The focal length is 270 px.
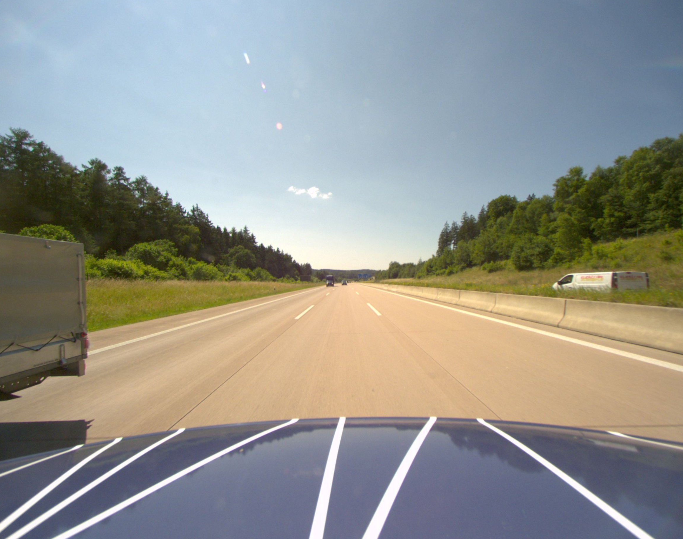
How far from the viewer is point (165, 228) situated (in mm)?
73718

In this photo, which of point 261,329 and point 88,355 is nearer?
point 88,355

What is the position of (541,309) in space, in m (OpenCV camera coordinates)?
(6.34, 1.28, 8.40)

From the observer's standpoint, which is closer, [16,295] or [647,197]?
[16,295]

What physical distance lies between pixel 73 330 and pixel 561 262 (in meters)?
55.6

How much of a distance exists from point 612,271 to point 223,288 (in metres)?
46.4

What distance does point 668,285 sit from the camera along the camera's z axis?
464 inches

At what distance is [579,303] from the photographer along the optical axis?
7318 millimetres

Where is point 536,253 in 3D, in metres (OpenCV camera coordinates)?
(34.92, -2.68, 48.05)

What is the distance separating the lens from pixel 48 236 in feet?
106

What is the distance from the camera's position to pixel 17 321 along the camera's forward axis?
267cm

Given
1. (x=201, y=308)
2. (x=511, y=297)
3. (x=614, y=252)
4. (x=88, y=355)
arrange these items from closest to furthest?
(x=88, y=355), (x=511, y=297), (x=201, y=308), (x=614, y=252)

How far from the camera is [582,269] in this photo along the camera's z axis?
37.7 m

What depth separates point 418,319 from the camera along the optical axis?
10.4 m

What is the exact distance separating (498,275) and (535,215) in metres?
21.5

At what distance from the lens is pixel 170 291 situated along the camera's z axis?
20971 millimetres

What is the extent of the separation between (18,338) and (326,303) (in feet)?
54.0

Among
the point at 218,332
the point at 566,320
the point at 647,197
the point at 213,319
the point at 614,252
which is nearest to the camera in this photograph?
the point at 566,320

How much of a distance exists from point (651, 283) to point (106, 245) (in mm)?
83183

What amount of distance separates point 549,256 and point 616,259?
11.8 meters

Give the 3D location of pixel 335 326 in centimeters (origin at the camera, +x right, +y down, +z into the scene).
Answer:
(-24, 208, 950)

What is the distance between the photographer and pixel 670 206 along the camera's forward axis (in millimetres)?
39711

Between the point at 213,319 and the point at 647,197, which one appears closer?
the point at 213,319
